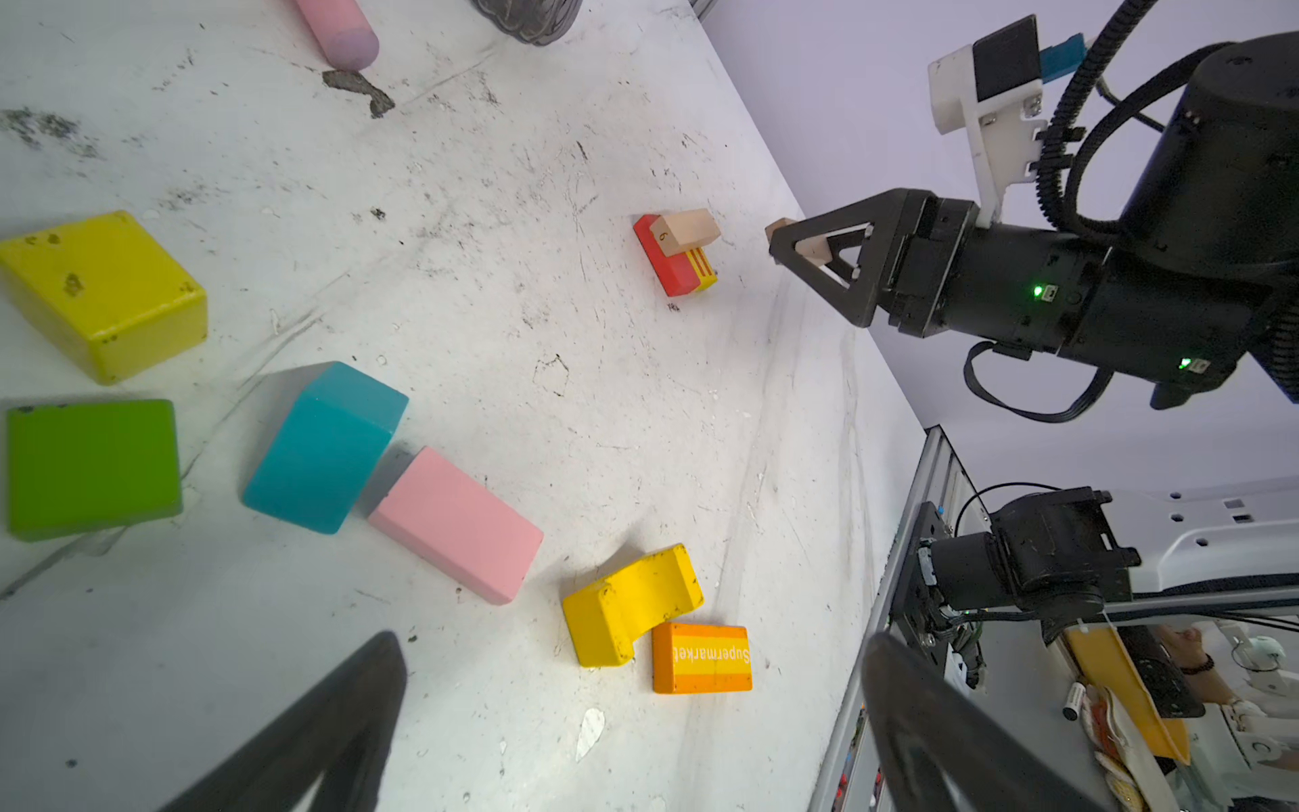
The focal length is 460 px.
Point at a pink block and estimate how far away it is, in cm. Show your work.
Pixel: (440, 511)
Edges: (396, 483), (525, 575)
Size in pixels = √((525 - 396)² + (575 - 483)²) = 158 px
Physical size ≈ 5.9 cm
Depth = focal length × physical size / size in pixels = 460 × 5.9 / 158 = 17.2 cm
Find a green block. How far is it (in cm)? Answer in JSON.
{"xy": [124, 469], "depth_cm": 12.3}
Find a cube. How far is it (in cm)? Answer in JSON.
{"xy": [331, 441], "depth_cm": 15.1}
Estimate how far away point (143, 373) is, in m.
0.144
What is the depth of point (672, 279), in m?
0.346
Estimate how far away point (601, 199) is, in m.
0.343
